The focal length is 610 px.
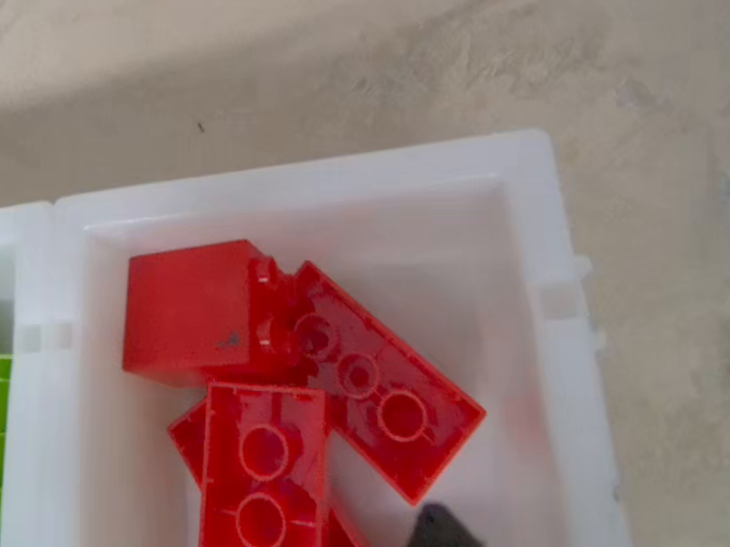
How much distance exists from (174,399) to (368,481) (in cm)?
6.5

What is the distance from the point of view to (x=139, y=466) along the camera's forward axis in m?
0.165

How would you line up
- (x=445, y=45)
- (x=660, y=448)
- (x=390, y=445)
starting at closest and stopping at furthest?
(x=390, y=445) → (x=660, y=448) → (x=445, y=45)

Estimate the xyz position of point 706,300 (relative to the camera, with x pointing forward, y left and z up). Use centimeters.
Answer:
(21.4, -9.3, -0.5)

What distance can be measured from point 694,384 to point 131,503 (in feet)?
0.529

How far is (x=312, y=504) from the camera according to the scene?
0.532 feet

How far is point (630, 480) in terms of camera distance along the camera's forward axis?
0.206m

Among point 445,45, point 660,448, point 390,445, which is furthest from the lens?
point 445,45

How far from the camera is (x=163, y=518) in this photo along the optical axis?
182 mm

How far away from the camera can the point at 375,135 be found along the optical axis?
0.749 feet

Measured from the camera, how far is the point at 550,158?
0.467 ft

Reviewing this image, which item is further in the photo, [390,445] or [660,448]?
[660,448]

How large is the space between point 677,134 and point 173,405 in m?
0.178

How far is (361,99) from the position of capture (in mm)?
231

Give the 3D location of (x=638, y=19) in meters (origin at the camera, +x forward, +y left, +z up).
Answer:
(0.231, -0.086, 0.081)

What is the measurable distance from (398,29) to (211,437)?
0.156m

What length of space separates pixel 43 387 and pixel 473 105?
167mm

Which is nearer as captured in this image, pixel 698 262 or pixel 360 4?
pixel 698 262

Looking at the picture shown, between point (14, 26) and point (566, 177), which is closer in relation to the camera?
point (566, 177)

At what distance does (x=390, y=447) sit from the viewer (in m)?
0.185

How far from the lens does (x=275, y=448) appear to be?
16.3 centimetres

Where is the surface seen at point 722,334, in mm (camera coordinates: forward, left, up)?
(212, -96, -14)

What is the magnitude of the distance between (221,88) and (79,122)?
6.5 centimetres
